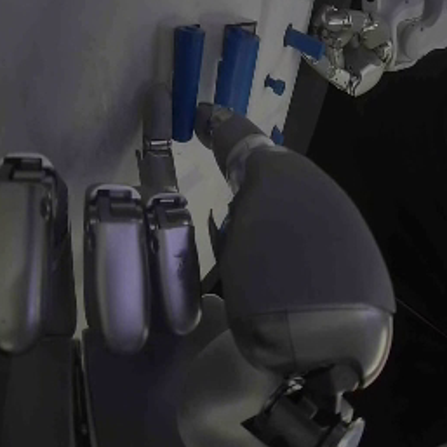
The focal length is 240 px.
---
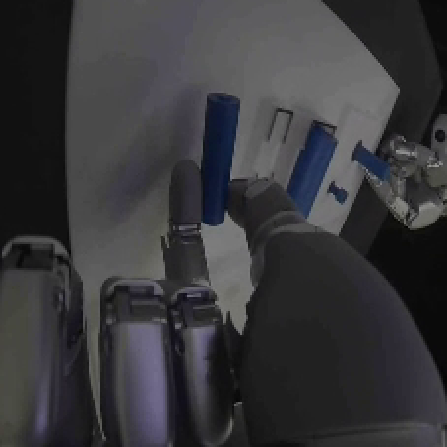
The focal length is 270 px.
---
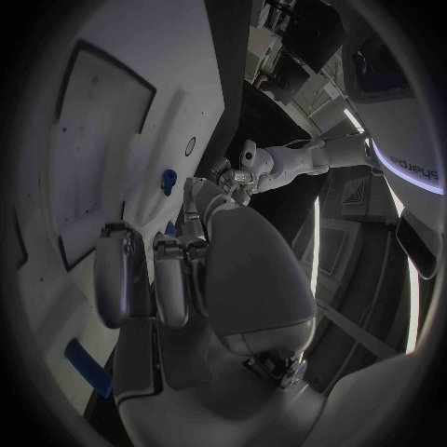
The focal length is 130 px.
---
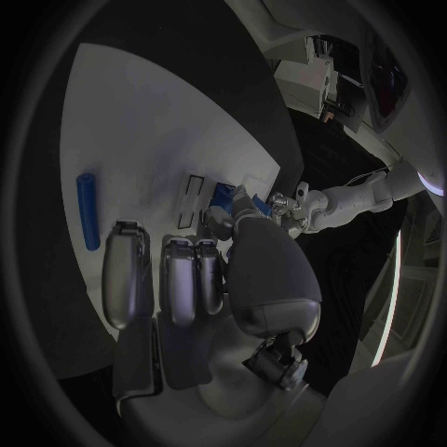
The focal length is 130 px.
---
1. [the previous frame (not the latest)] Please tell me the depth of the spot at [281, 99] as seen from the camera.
43.8 in
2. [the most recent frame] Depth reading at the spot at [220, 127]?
5.0 in
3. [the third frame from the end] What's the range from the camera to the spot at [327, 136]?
6.9 in
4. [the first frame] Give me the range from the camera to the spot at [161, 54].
4.3 in
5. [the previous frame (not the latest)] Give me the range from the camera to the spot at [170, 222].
8.0 in
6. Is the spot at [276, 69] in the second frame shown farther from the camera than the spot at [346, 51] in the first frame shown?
Nope
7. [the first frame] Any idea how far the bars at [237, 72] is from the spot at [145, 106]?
2.4 in
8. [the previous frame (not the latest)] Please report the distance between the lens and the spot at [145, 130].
2.7 in
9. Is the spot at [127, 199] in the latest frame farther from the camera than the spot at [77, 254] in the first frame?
Nope
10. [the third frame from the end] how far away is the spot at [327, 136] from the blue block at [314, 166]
0.8 in
